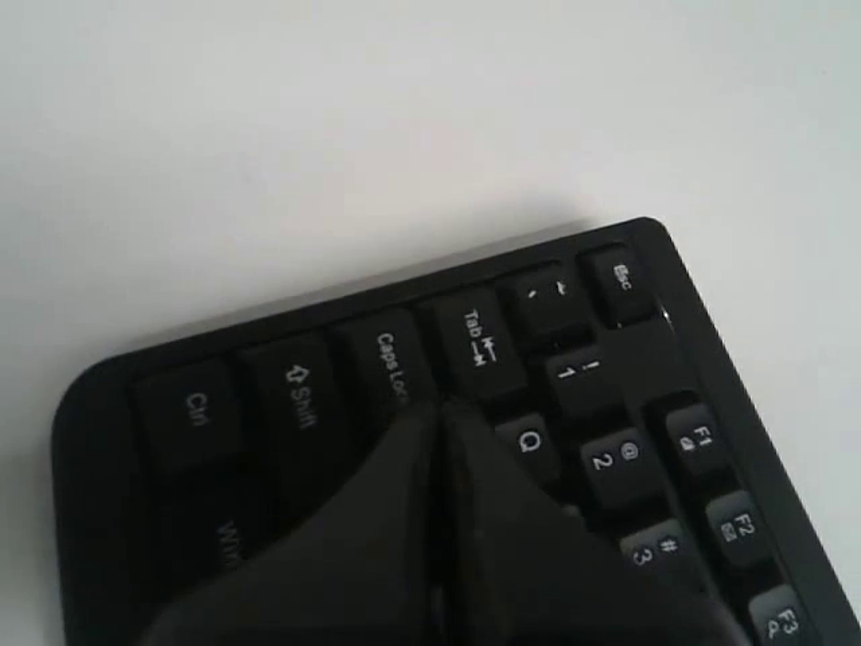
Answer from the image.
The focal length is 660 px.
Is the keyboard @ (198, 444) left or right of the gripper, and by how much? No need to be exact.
left: 4 centimeters
